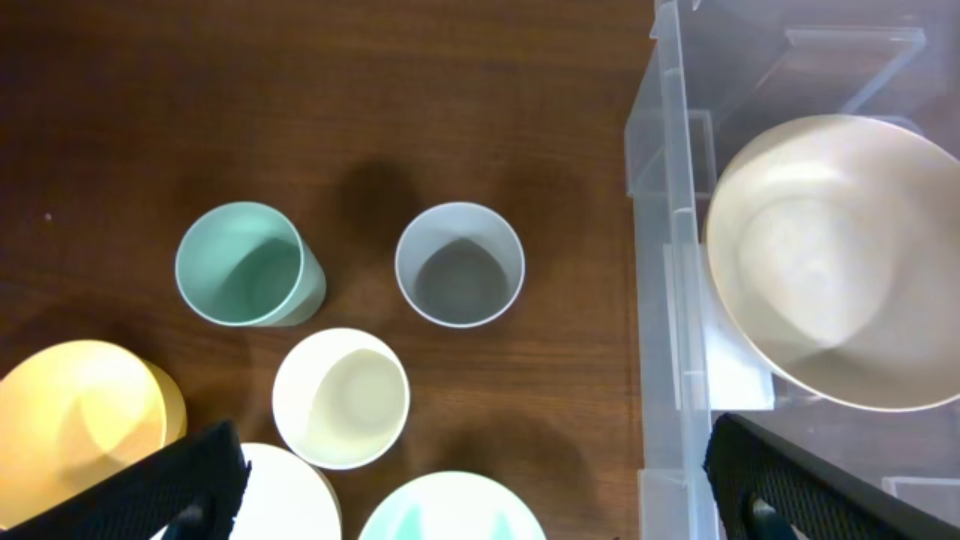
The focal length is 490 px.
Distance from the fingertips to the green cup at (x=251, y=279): 31.8cm.
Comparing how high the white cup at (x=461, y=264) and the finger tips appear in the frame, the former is higher.
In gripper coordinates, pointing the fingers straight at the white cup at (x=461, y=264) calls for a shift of 1.5cm to the left and 8.9cm down.
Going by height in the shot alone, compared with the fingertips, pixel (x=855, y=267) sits higher.
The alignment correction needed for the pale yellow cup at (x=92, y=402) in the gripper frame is 28.0cm to the left and 16.6cm down.
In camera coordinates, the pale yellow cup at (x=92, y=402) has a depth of 34.7cm.
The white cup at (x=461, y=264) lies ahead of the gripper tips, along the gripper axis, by 26.9cm.
